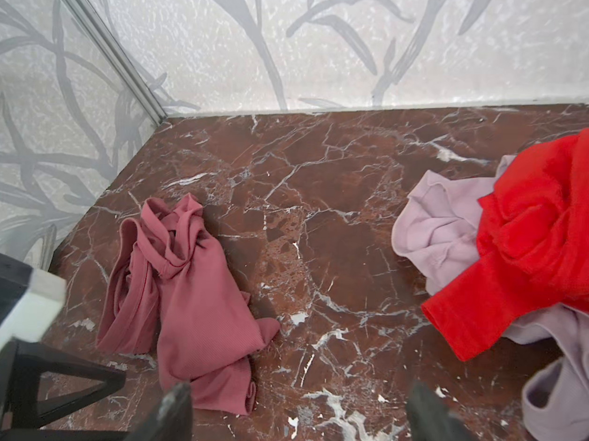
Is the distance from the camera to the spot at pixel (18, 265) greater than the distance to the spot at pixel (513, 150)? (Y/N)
N.
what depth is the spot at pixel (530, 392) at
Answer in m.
Around 0.243 m.
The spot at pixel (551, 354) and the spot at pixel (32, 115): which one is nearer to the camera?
The spot at pixel (551, 354).
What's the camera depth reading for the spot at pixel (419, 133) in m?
Around 0.488 m.
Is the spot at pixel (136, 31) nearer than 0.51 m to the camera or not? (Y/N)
N.
